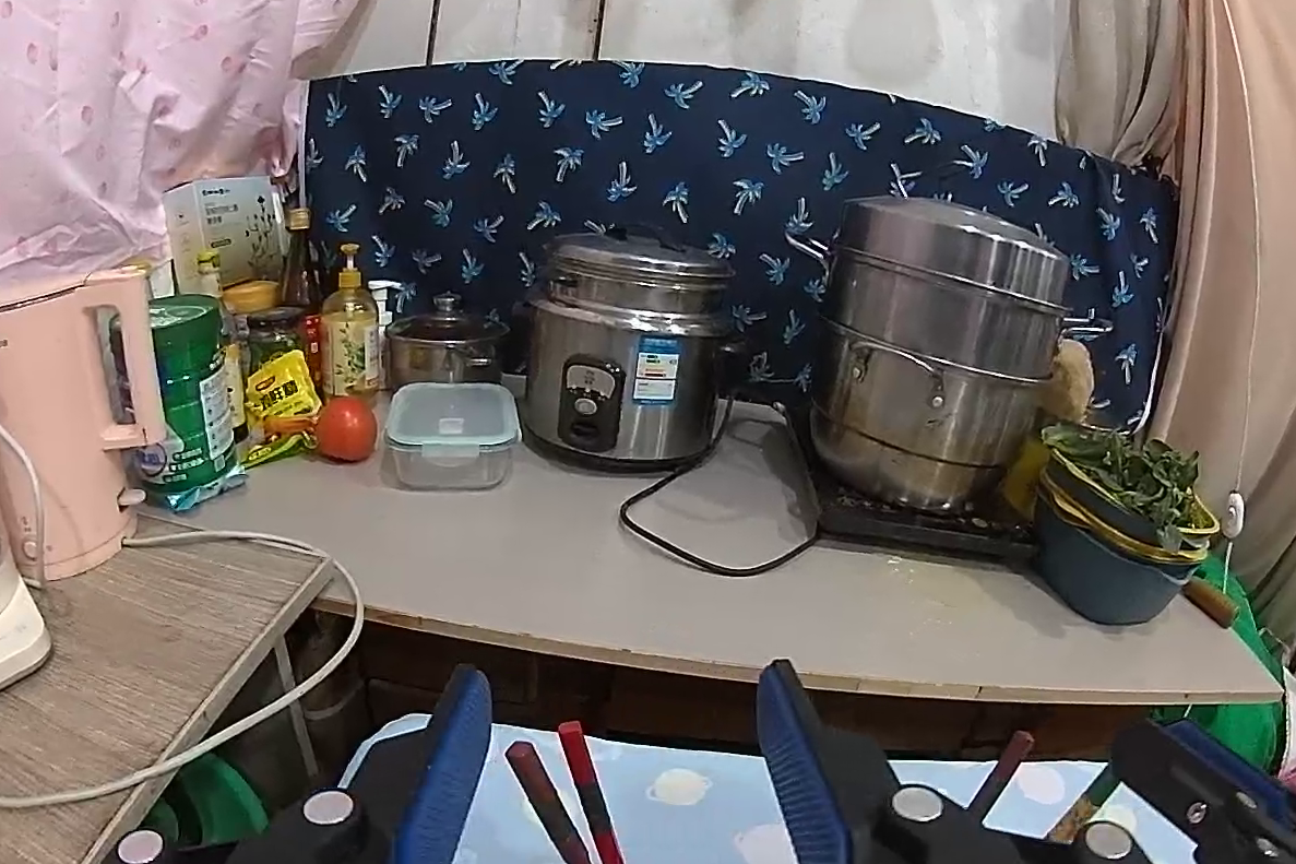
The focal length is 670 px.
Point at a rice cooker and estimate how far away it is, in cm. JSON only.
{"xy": [628, 351], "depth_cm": 72.5}
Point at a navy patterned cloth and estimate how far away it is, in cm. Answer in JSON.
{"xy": [458, 168], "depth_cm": 93.4}
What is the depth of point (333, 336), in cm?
84.4
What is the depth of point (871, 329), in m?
0.649
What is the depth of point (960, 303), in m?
0.584
